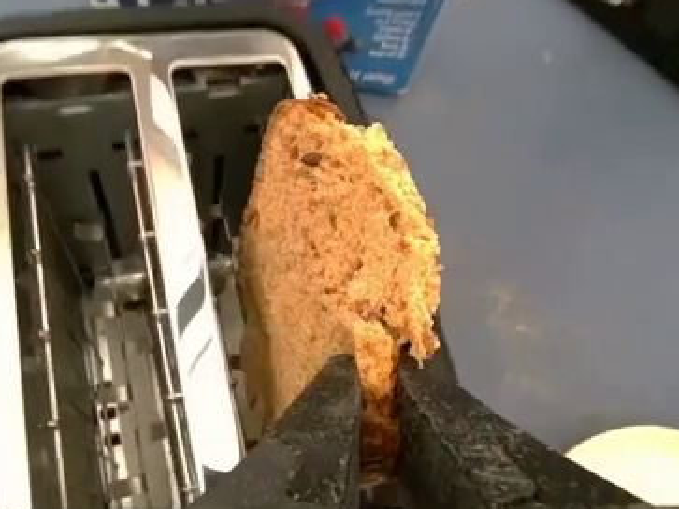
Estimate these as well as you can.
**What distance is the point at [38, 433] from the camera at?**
5 in

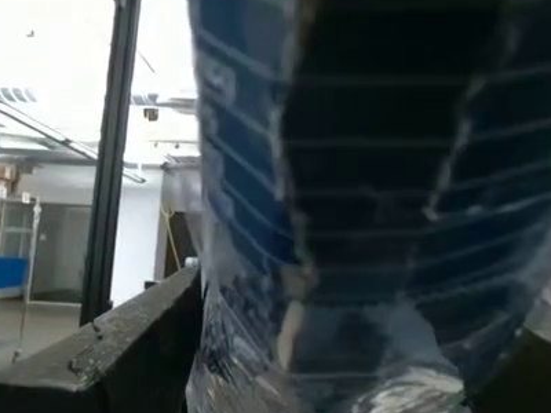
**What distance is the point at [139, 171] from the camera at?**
166 in

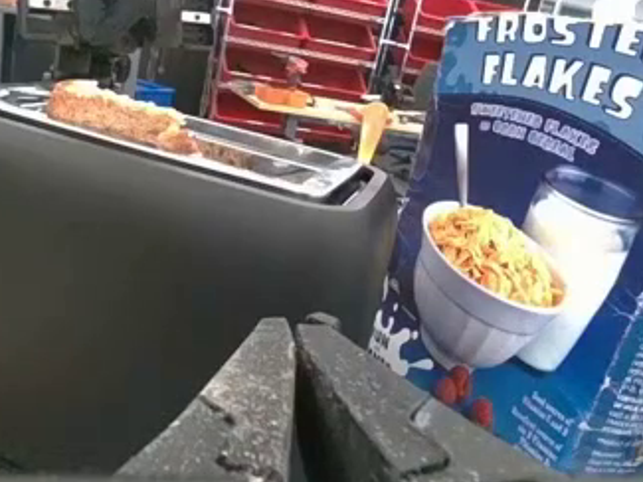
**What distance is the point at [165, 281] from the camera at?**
9 in

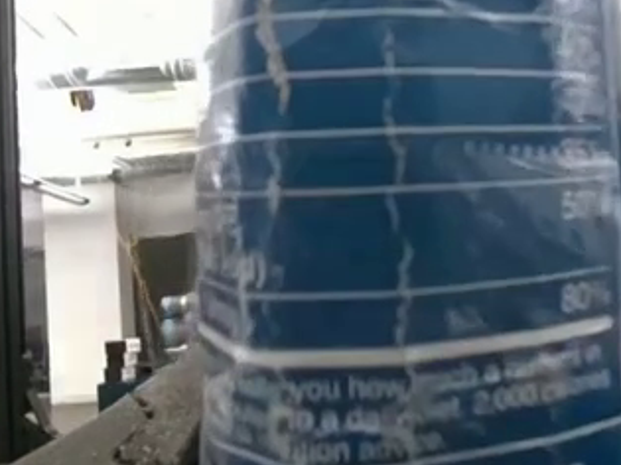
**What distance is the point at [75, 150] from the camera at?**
156 in

